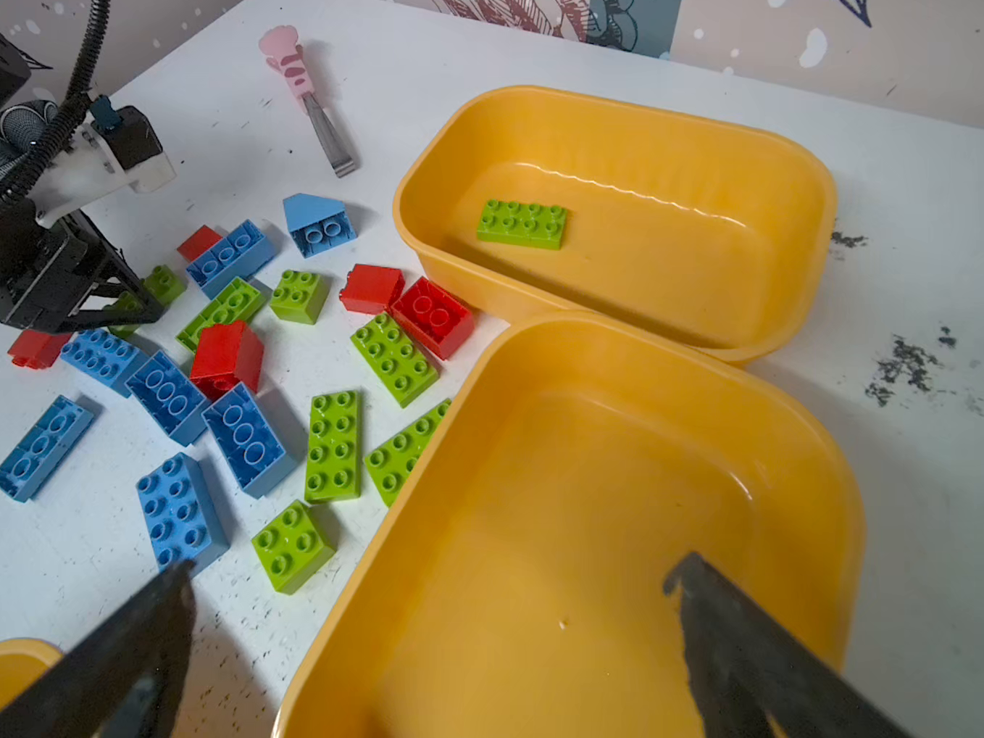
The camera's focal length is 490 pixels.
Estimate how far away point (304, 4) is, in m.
0.671
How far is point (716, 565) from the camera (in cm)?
23.8
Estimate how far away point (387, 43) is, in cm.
57.2
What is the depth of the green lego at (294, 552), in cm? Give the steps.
Actual size ≈ 3.5 cm
Edges: (269, 524), (312, 572)
Apparent size = √((312 − 269)² + (572 − 524)²) = 64 px
Distance from the camera = focal length × actual size / apparent size = 490 × 3.5 / 64 = 26.8 cm
